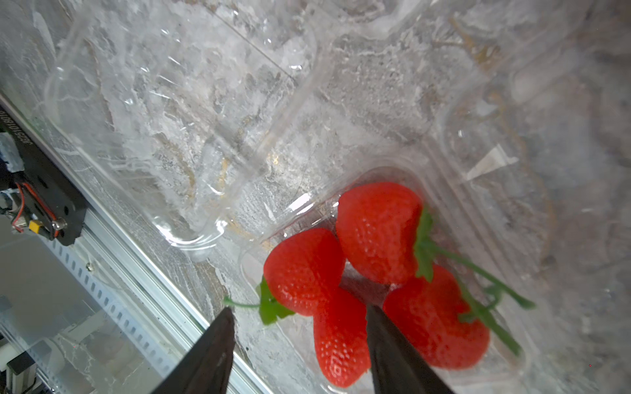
Relative to the camera, the green-capped strawberry @ column 424, row 307 sits at a depth of 94 millimetres.
The green-capped strawberry @ column 424, row 307 lies to the gripper's right.
In the end effector's frame, the green-capped strawberry @ column 424, row 307's up/down displacement from the approach line is 5 millimetres up.
